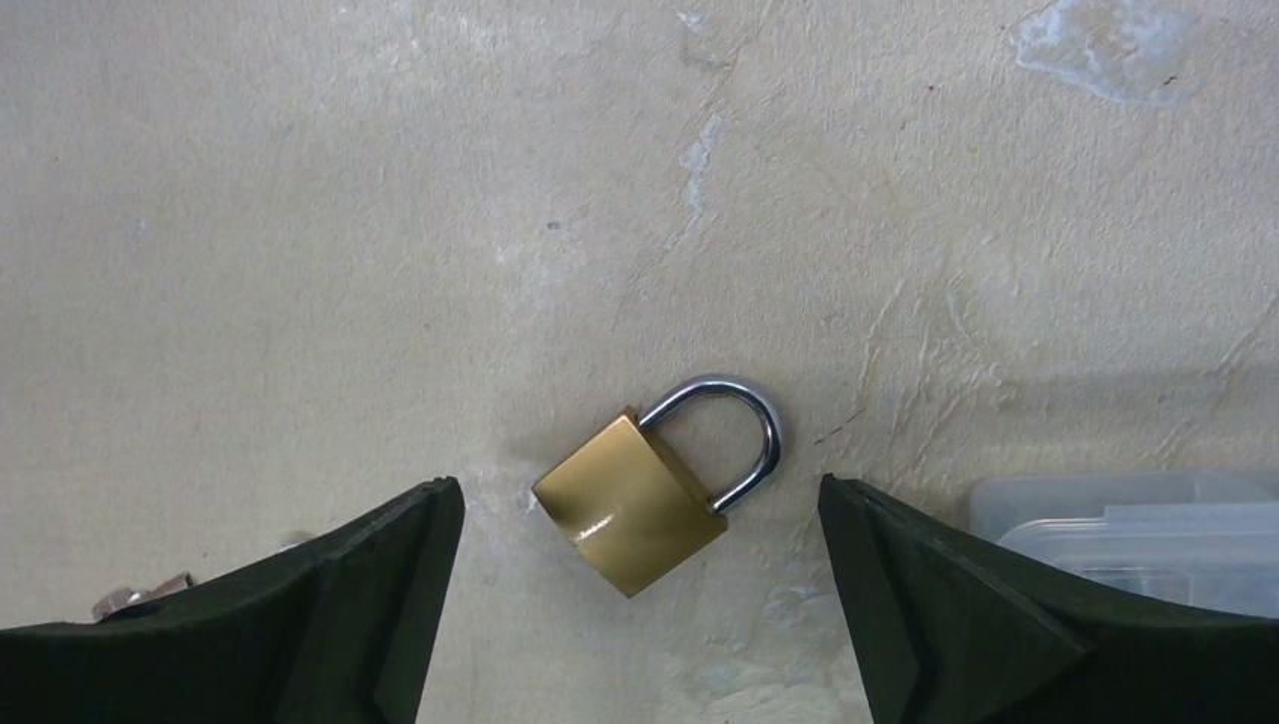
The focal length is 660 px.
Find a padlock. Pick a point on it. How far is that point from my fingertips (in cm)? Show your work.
Where the fingertips would meet: pixel (643, 487), depth ≈ 14.8 cm
Padlock: pixel (631, 513), depth ≈ 15.4 cm
Ahead = object depth - fingertip depth = 15.4 - 14.8 = 0.6 cm
Right of the fingertips ≈ -0.3 cm
Down from the fingertips ≈ 0.7 cm
Straight-line distance = √(ahead² + right² + down²) = √(0.6² + (-0.3)² + 0.7²) = 1.0 cm
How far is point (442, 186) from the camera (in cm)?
15.6
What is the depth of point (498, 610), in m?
0.18
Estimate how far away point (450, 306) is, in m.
0.16
